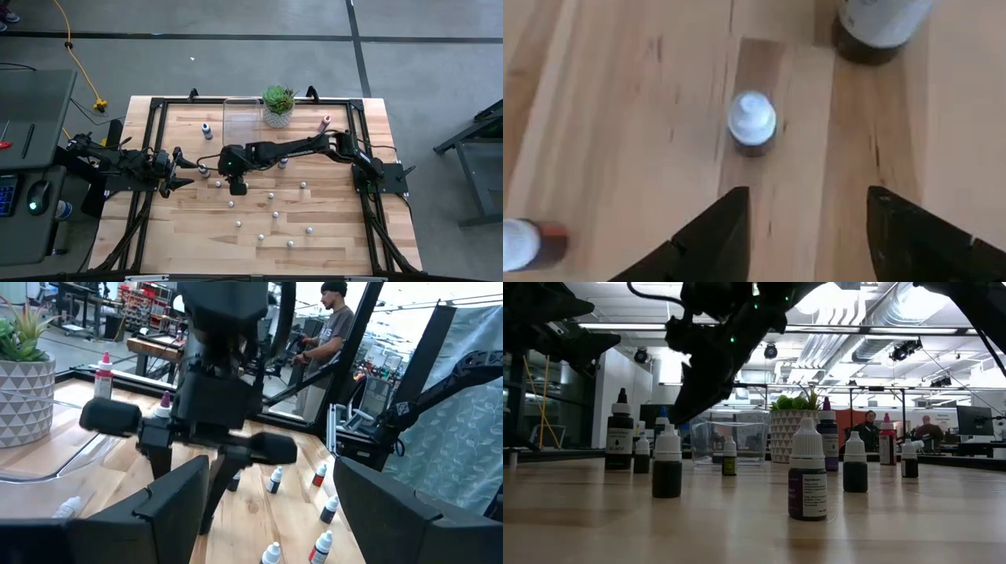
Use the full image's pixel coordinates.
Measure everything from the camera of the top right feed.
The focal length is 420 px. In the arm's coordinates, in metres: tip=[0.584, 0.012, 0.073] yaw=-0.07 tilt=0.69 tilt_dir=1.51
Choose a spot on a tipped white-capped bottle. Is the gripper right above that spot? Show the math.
Tipped white-capped bottle: pixel (507, 245)
Where the gripper would land: (797, 230)
Offset right in the image ~ -0.098 m
Offset up in the image ~ -0.009 m
Image right, in the arm's axes = (cos(yaw), sin(yaw)) = (cos(-0.07), sin(-0.07)) = (0.998, -0.070)
Image up, in the arm's axes = (-sin(yaw), cos(yaw)) = (0.070, 0.998)
Move = offset right * image right + offset up * image up = -0.098 * (0.998, -0.070) + (-0.009) * (0.070, 0.998) = (-0.098, -0.002) m
New position = tip + move = (0.584, 0.012) + (-0.098, -0.002) = (0.486, 0.010) m
Distance to move = sqrt((-0.098)**2 + (-0.002)**2) = 0.098 m
Lined up (within 0.02 m)? 0.098 >= 0.02, so no
